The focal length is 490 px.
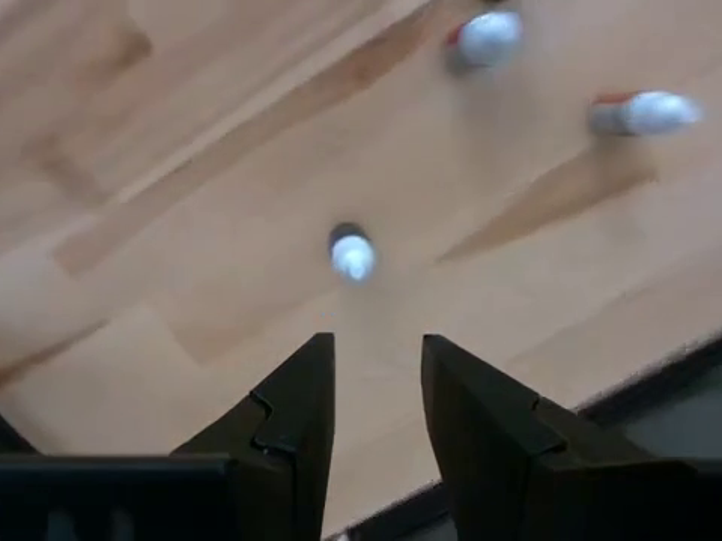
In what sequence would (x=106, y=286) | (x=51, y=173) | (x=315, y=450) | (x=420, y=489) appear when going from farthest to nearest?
1. (x=420, y=489)
2. (x=106, y=286)
3. (x=51, y=173)
4. (x=315, y=450)

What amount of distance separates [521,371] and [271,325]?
5.71 inches

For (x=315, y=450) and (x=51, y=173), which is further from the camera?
(x=51, y=173)

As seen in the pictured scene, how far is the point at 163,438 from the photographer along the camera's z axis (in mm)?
274

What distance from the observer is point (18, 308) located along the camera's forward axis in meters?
0.240

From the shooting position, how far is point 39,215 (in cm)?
22.5

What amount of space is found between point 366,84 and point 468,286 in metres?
0.114

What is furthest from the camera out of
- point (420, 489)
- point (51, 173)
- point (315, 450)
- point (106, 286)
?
point (420, 489)

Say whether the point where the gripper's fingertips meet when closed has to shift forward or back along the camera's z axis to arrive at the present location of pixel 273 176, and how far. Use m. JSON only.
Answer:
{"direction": "forward", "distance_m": 0.121}

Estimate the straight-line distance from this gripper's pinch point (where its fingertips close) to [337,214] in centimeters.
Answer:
14.0

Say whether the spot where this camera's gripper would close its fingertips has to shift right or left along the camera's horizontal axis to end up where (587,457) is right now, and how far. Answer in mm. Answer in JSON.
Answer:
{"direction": "right", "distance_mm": 22}

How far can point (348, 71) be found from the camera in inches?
8.59

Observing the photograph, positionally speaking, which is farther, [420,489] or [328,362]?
[420,489]

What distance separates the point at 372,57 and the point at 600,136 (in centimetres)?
11.7

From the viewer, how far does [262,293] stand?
25.0cm

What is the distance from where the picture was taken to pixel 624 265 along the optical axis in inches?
10.44

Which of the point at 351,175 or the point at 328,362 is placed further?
the point at 351,175

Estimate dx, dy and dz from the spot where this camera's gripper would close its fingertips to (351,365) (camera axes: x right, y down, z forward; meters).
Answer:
(-0.011, 0.033, 0.161)

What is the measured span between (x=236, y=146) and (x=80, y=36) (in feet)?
0.257

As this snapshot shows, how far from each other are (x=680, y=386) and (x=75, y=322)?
0.338 metres

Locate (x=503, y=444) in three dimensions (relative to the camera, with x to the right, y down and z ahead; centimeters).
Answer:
(2.0, 2.4, 6.7)

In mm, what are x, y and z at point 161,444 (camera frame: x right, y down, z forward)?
(-116, 101, 275)

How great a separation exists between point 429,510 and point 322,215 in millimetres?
205

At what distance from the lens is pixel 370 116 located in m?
0.226

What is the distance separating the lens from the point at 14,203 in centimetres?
22.2

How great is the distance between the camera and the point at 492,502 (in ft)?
0.234

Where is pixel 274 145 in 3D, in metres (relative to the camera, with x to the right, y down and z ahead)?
(-0.040, -0.058, 0.226)
